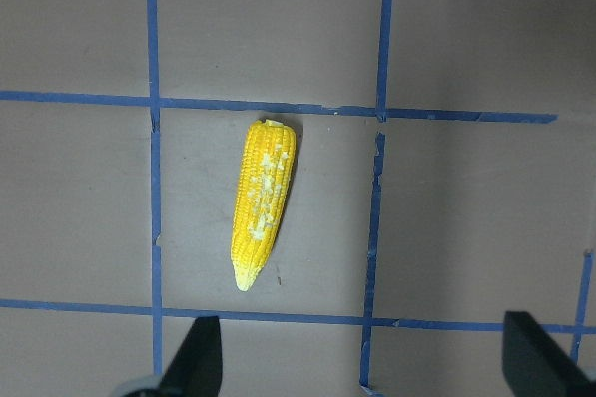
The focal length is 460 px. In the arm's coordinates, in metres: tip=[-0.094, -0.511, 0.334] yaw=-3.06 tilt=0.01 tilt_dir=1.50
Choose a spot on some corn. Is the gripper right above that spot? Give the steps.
Corn: at (270, 145)
Spot straight below the gripper: (336, 174)
Offset right in the image ≈ -0.065 m
Offset up in the image ≈ 0.037 m
Image right, in the arm's axes = (cos(yaw), sin(yaw)) = (cos(-3.06), sin(-3.06)) = (-0.997, -0.082)
Image up, in the arm's axes = (-sin(yaw), cos(yaw)) = (0.082, -0.997)
Move = offset right · image right + offset up · image up = -0.065 · (-0.997, -0.082) + 0.037 · (0.082, -0.997) = (0.068, -0.032) m
New position = tip + move = (-0.094, -0.511) + (0.068, -0.032) = (-0.026, -0.543) m
Length of the move = √(0.068² + (-0.032)²) = 0.075 m
Lined up (within 0.02 m)? 0.075 ≥ 0.02, so no
